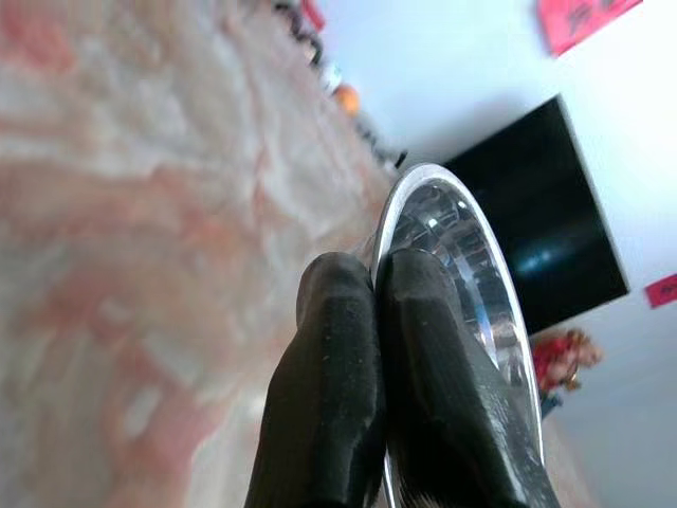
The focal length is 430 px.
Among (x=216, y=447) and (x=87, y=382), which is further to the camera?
(x=216, y=447)

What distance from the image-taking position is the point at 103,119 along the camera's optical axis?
24.1 cm

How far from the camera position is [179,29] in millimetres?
386

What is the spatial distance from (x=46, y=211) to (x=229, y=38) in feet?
1.26

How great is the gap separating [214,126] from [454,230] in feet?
0.81

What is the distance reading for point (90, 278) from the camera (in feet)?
0.60

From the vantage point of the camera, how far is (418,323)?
0.07 meters

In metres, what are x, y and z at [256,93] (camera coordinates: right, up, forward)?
(-0.096, 0.178, 0.474)

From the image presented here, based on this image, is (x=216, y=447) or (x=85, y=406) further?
(x=216, y=447)

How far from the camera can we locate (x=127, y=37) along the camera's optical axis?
0.30 metres

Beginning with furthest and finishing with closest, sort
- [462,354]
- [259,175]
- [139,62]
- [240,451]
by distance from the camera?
[259,175], [139,62], [240,451], [462,354]

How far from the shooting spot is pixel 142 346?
0.19m

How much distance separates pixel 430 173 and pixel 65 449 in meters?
0.15

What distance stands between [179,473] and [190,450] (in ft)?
0.04

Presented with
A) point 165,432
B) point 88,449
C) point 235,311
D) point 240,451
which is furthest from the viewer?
point 235,311

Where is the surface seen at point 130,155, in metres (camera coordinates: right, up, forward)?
(-0.121, 0.057, 0.245)

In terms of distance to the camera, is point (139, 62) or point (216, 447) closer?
point (216, 447)

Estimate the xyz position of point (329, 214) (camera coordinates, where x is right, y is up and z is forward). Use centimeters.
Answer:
(-1.6, 4.6, 48.6)

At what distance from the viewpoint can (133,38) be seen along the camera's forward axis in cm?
31.1

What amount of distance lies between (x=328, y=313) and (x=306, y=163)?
45.2 centimetres

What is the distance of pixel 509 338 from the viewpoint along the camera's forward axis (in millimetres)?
199

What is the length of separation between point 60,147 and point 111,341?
10.0 centimetres

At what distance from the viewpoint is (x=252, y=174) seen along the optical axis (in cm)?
36.5
